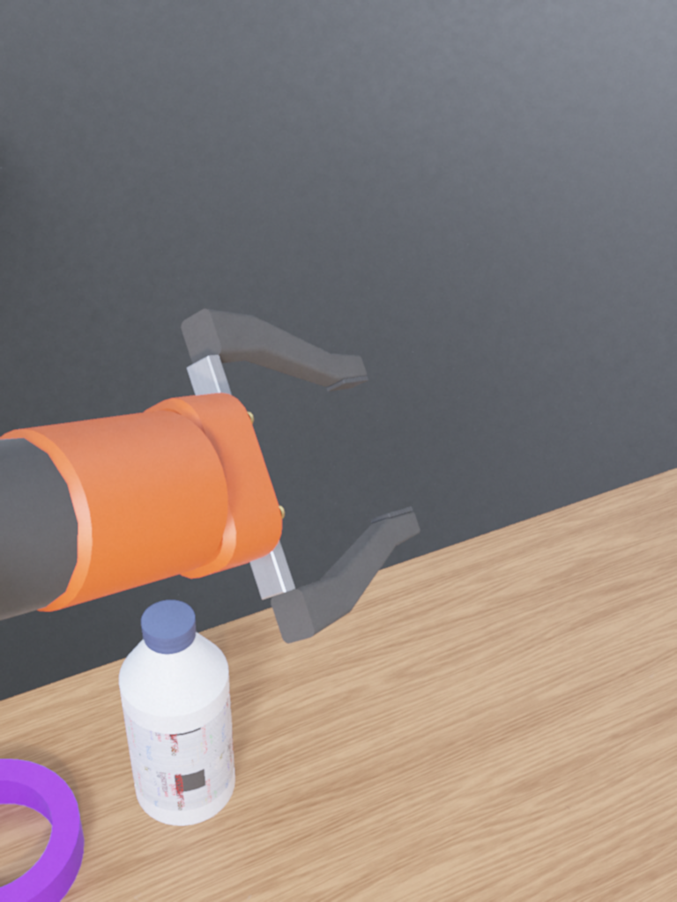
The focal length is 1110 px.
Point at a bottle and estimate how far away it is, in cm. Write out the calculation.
Pixel: (178, 718)
Endpoints: (124, 716), (230, 708)
Apparent size = √((230 − 124)² + (716 − 708)²) = 106 px
Real size ≈ 6.2 cm
Distance = focal length × real size / apparent size = 1110 × 6.2 / 106 = 64.9 cm
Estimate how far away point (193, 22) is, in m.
4.076
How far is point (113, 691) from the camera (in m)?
0.778
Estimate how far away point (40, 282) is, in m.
2.529
